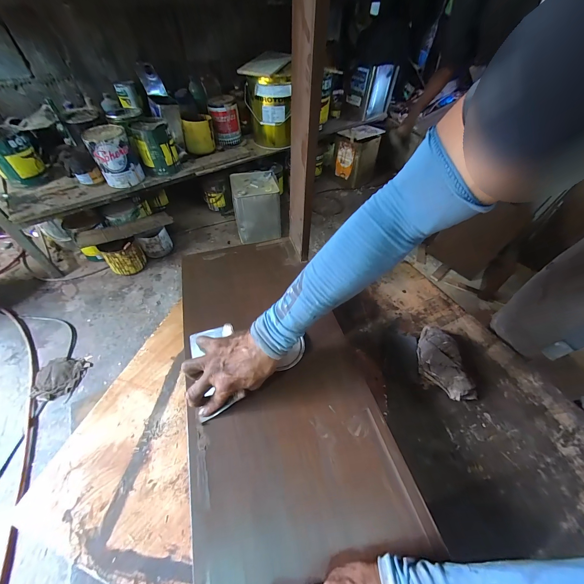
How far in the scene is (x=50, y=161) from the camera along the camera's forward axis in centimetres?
130.5

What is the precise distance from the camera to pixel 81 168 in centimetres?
115.0

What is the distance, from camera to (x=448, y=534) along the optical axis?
39.8cm

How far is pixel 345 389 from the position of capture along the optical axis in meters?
0.44

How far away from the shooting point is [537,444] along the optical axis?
1.606 feet

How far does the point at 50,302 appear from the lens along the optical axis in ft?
3.94

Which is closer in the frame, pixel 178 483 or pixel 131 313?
pixel 178 483

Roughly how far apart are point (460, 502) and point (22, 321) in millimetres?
1680

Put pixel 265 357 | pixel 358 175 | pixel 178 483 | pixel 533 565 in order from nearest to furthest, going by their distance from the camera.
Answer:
pixel 533 565, pixel 265 357, pixel 178 483, pixel 358 175

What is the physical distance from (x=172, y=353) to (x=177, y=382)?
0.08m

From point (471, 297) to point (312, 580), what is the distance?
1.36 meters

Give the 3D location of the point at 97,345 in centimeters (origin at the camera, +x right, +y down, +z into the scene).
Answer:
(-81.3, 22.4, 107.2)

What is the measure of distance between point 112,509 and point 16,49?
1.85 metres

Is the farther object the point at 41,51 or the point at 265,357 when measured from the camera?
the point at 41,51

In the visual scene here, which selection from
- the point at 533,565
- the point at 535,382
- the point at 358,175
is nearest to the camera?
the point at 533,565

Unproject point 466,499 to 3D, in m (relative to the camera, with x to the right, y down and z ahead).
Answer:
(0.292, 0.349, 0.431)

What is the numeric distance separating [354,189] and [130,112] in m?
1.43

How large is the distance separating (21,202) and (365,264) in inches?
61.21

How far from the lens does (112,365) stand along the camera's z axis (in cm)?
102.4

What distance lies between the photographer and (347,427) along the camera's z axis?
40.2cm

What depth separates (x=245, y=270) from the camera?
0.62 m

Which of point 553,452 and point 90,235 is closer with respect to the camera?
point 553,452

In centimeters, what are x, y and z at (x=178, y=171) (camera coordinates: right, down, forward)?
(-57.4, -60.8, 129.6)
